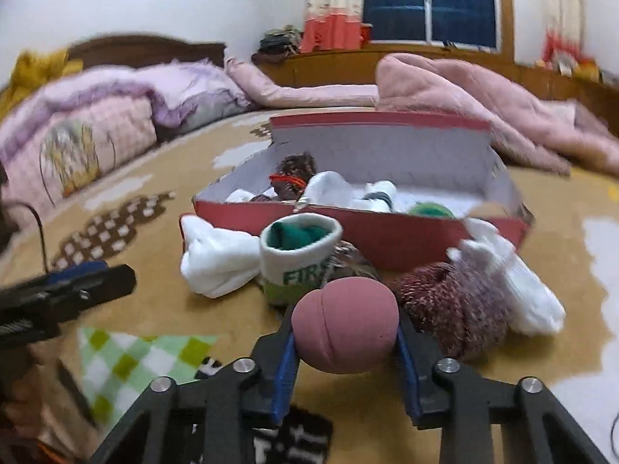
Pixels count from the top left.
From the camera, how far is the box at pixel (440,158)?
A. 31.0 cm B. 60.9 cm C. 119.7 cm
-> A. 31.0 cm
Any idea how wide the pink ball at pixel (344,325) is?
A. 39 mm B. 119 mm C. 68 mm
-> A. 39 mm
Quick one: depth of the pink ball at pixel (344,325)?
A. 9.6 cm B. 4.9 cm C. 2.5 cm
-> A. 9.6 cm
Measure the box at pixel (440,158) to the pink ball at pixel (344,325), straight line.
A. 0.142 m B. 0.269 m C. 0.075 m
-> B. 0.269 m
